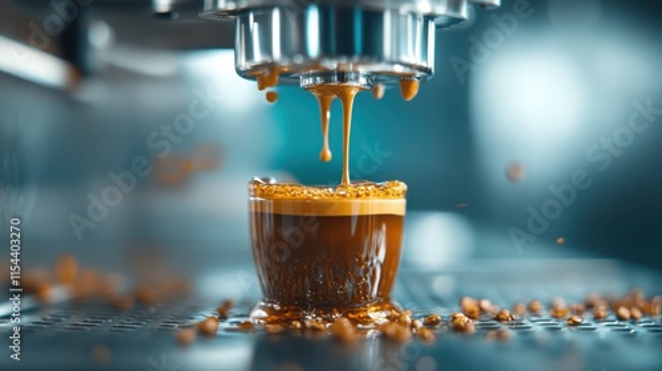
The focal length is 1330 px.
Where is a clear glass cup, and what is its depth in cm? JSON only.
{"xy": [326, 249], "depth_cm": 49.2}
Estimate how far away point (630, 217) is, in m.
0.570
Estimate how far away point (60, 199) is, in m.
0.554
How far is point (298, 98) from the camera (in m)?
0.575
